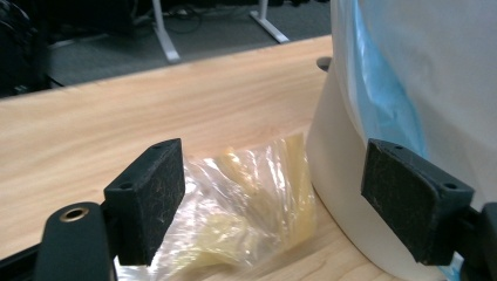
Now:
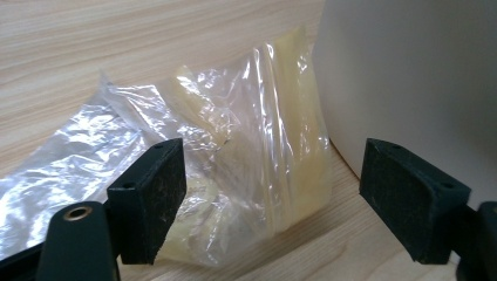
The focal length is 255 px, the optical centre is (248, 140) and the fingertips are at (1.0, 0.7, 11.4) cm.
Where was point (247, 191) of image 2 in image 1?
[267, 225]
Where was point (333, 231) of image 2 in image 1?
[318, 252]
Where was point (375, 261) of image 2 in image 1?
[342, 271]
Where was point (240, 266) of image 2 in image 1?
[263, 270]
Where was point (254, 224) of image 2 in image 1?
[271, 245]
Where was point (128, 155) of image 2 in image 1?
[191, 200]
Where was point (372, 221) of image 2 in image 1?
[341, 247]
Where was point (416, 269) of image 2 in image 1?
[367, 277]
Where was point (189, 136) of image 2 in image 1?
[232, 189]
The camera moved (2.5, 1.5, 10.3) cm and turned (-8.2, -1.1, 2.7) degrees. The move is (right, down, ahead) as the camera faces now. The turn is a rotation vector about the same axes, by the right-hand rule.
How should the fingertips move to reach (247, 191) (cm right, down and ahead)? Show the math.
Match in image 1: (267, 225)
Lens distortion: small
Without the rotation = (267, 225) rotated by (8.2, 1.1, -2.7) degrees = (274, 185)
Disparity in x = 274 − 247 = 27 px
Pixels from centre = 274 − 248 = 26 px
Depth = (focal length × move right − pixels from centre × move ahead) ÷ disparity = (255 × 2.5 − 26 × 10.3) ÷ 27 = (637.5 − 267.8) ÷ 27 = 369.7 ÷ 27 = 13.7 cm
Right of the camera = (x − centre x) × depth ÷ focal length = (247 − 248) × 13.7 ÷ 255 = -0.1 cm
Down from the camera = (y − centre y) × depth ÷ focal length = (191 − 140) × 13.7 ÷ 255 = 2.7 cm
From the fingertips = (right, down, depth) − fingertips = (-0.1, 2.7, 13.7) − (1.0, 0.7, 11.4) = (-1.1, 2.0, 2.3) cm
Is that point where the fingertips would close? no
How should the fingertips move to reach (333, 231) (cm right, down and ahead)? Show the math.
Match in image 1: (318, 252)
Lens distortion: small
Without the rotation = (318, 252) rotated by (8.2, 1.1, -2.7) degrees = (324, 208)
Disparity in y = 208 − 231 = -23 px
Pixels from centre = 208 − 140 = 68 px
Depth = (focal length × move down − pixels from centre × move ahead) ÷ disparity = (255 × 1.5 − 68 × 10.3) ÷ (-23) = (382.5 − 700.4) ÷ (-23) = -317.9 ÷ (-23) = 13.8 cm
Right of the camera = (x − centre x) × depth ÷ focal length = (333 − 248) × 13.8 ÷ 255 = 4.6 cm
Down from the camera = (y − centre y) × depth ÷ focal length = (231 − 140) × 13.8 ÷ 255 = 4.9 cm
From the fingertips = (right, down, depth) − fingertips = (4.6, 4.9, 13.8) − (1.0, 0.7, 11.4) = (3.6, 4.2, 2.4) cm
Is that point where the fingertips would close? no
